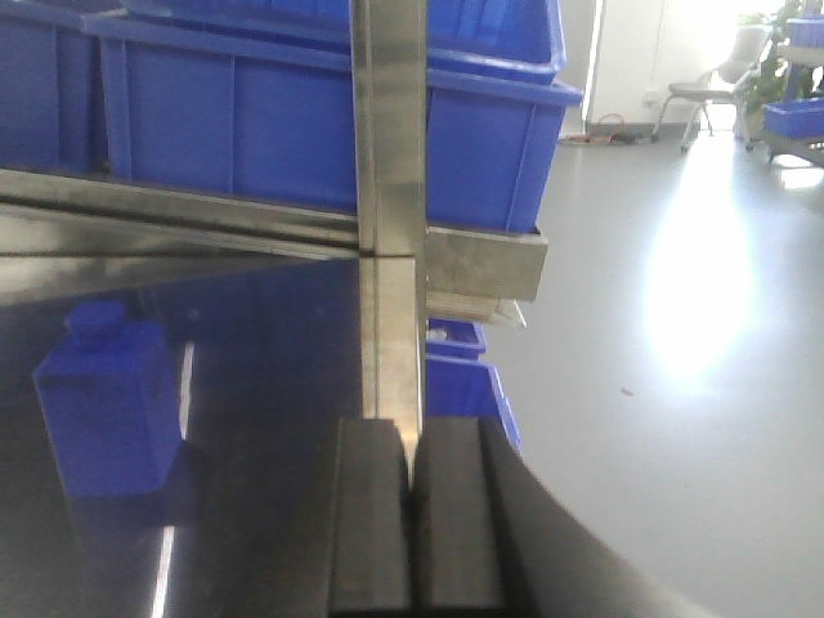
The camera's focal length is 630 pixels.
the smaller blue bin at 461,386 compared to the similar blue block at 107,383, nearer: similar blue block
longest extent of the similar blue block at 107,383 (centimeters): 9
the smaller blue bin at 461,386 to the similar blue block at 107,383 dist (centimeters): 89
